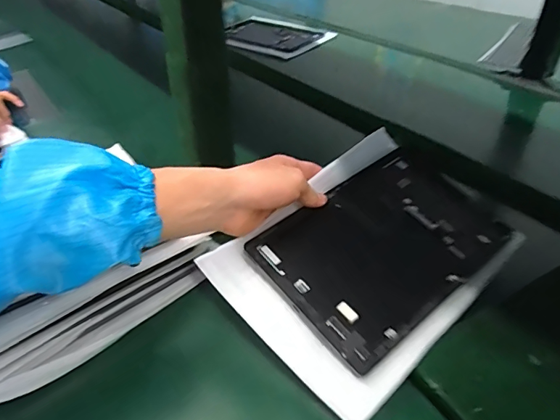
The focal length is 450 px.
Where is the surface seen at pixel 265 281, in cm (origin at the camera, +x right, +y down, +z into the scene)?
(-1.3, 6.5, 41.0)

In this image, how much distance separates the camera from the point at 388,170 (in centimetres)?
52.1

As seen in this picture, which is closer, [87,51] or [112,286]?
[112,286]

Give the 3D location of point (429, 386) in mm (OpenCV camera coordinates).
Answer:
(116, 138, 360)

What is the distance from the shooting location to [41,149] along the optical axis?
0.299 m

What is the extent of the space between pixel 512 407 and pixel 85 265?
33.3 centimetres

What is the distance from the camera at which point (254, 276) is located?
412 millimetres

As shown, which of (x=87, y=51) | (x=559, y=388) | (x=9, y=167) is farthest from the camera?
(x=87, y=51)

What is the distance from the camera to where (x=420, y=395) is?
356mm

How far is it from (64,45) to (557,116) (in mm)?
1143

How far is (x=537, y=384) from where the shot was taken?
36.7 cm

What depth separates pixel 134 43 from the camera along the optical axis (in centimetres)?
158.1

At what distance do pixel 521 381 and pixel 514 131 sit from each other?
0.674 m

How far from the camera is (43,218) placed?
11.02 inches

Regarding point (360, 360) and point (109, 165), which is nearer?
point (109, 165)

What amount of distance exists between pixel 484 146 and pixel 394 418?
73.7cm

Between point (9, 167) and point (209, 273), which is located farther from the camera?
point (209, 273)

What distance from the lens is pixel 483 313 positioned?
41.9cm

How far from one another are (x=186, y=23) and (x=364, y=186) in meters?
0.246

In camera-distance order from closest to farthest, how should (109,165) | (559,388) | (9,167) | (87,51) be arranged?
(9,167) → (109,165) → (559,388) → (87,51)

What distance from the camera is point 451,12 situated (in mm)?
1348

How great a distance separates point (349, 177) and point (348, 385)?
220 mm

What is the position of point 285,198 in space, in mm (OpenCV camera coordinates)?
(4, -10, 399)
